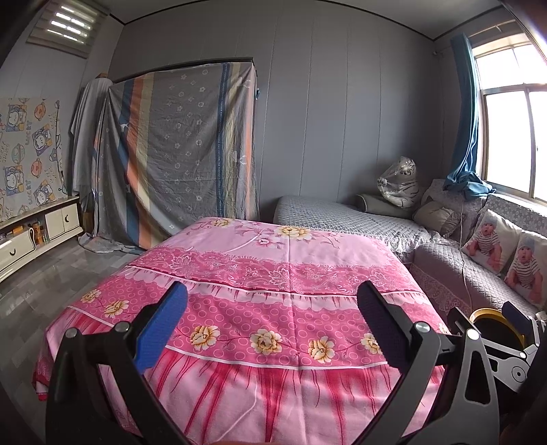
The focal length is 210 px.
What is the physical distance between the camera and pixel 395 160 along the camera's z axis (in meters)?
1.956

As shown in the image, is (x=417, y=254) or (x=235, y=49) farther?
(x=235, y=49)

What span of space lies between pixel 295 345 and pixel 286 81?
2190mm

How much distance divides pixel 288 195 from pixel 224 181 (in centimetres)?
76.9

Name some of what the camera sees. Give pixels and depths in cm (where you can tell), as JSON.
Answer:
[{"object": "pink floral cloth", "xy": [274, 274], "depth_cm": 46.4}, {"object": "striped sheet", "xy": [178, 151], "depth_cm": 148.0}, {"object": "bin", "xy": [485, 313]}]

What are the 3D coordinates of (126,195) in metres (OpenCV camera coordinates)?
(-1.338, -0.247, 1.562)

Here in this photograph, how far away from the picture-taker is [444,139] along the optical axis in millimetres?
1806

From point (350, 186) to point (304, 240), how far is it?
1.623 metres

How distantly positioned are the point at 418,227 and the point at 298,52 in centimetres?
207.0

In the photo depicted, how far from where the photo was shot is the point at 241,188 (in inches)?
61.76

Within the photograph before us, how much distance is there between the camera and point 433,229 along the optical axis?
1386 millimetres

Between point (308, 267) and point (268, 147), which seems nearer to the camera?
point (308, 267)

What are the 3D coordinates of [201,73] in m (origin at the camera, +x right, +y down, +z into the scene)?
(-0.572, -1.184, 1.293)

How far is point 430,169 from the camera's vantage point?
1.944 m

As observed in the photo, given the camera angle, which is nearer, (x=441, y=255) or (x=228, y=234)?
(x=228, y=234)

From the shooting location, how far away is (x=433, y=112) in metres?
1.747

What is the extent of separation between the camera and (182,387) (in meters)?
0.169

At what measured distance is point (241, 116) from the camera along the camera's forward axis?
55.58 inches
